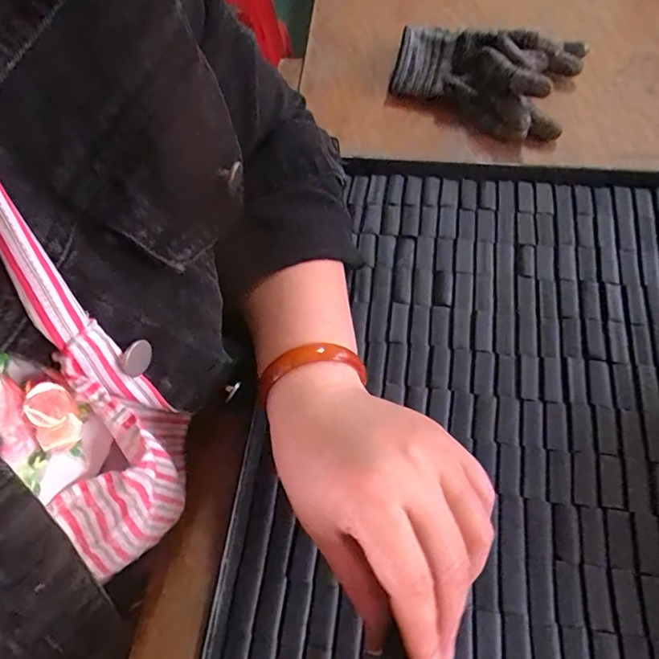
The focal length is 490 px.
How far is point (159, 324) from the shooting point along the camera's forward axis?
222 mm

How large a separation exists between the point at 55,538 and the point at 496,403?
25.8cm

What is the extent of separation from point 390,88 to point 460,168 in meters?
0.131

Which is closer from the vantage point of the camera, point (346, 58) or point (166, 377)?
point (166, 377)

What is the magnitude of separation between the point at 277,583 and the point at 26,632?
0.132 meters

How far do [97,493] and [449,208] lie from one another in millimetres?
325

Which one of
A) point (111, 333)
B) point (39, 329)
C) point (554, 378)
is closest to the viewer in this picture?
point (39, 329)

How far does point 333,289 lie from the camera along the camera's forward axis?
0.302 m

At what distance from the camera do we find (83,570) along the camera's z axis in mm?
212

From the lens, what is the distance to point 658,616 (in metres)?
0.266

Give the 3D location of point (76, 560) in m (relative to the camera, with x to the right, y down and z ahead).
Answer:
(-0.107, 0.097, 0.206)

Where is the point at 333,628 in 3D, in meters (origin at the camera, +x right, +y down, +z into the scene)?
(0.002, 0.168, 0.276)

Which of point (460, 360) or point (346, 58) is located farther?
point (346, 58)

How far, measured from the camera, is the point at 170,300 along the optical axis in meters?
0.226

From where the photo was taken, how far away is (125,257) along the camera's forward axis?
0.204 meters

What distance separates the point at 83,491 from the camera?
7.94 inches

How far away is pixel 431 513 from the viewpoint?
0.202 m

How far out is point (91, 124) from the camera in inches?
7.29

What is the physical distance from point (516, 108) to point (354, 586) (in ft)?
1.361

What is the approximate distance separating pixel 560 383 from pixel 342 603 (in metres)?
0.195

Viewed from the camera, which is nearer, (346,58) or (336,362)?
(336,362)

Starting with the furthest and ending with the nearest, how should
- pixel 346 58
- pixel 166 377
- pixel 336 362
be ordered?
pixel 346 58 > pixel 336 362 > pixel 166 377

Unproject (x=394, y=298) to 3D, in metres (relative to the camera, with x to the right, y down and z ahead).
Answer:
(0.048, -0.023, 0.366)
